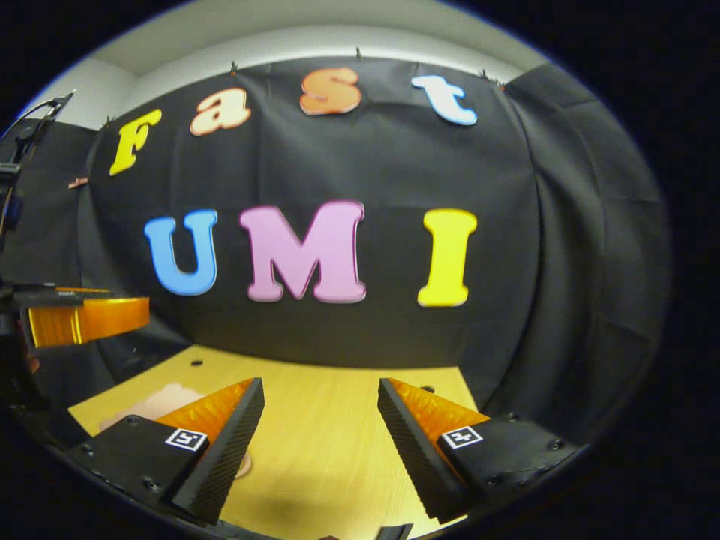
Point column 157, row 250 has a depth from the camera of 621 millimetres.
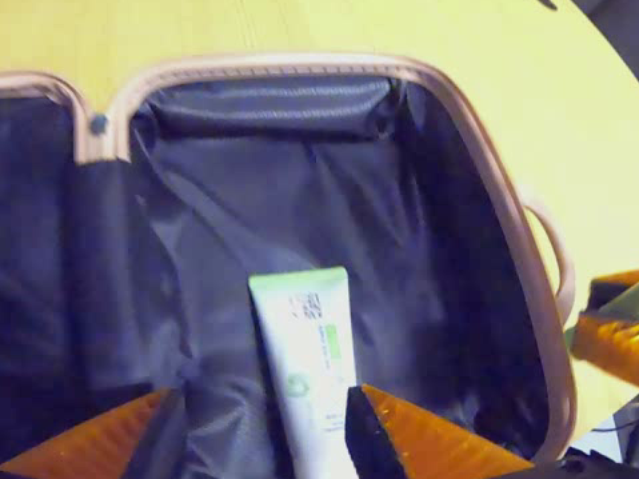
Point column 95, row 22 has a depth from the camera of 270 millimetres.
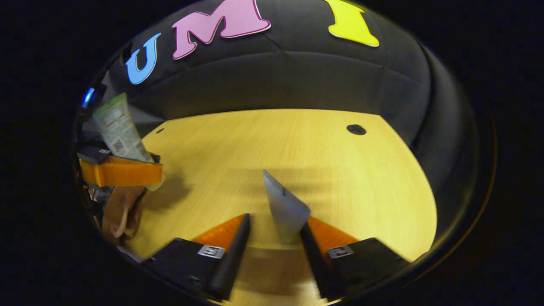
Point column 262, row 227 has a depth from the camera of 156 millimetres.
